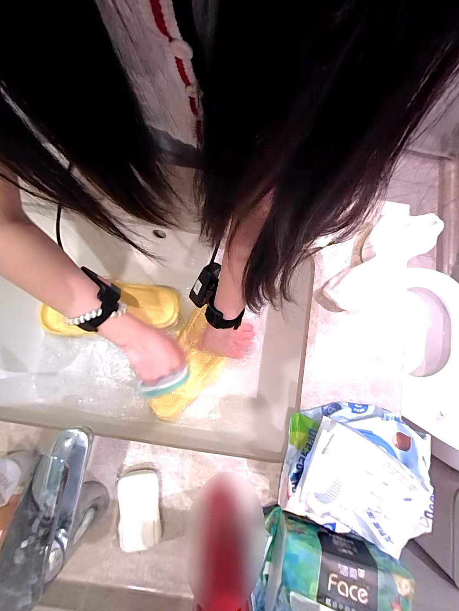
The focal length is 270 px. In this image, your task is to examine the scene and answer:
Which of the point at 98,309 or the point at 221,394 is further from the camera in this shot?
the point at 221,394

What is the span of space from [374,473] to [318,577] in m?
0.119

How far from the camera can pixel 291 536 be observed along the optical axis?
0.963 feet

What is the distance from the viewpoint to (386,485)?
29.7cm

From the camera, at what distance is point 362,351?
0.389 meters

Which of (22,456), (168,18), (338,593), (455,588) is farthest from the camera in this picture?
(455,588)

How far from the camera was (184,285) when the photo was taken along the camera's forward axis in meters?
0.529

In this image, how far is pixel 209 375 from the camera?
51.0cm

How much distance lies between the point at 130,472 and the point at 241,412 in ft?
0.701

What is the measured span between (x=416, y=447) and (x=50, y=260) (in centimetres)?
47.6

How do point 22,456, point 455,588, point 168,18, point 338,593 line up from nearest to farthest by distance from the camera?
point 168,18
point 338,593
point 22,456
point 455,588

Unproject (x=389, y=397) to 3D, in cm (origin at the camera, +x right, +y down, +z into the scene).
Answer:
(22.7, 13.1, 37.9)

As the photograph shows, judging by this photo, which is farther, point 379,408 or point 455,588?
point 455,588

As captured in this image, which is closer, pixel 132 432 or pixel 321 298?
pixel 321 298

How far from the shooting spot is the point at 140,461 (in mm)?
351

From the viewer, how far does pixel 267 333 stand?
514mm

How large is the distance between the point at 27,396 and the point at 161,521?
13.00 inches

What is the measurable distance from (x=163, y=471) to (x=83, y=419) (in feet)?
0.717

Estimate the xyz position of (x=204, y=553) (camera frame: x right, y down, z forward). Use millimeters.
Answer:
(-31, 304, 327)

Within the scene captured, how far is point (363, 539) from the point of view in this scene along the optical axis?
31.5 centimetres

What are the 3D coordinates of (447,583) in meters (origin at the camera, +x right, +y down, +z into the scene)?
(0.364, 0.466, 0.447)

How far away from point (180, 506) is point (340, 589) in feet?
0.627

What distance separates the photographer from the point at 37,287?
29.5 centimetres
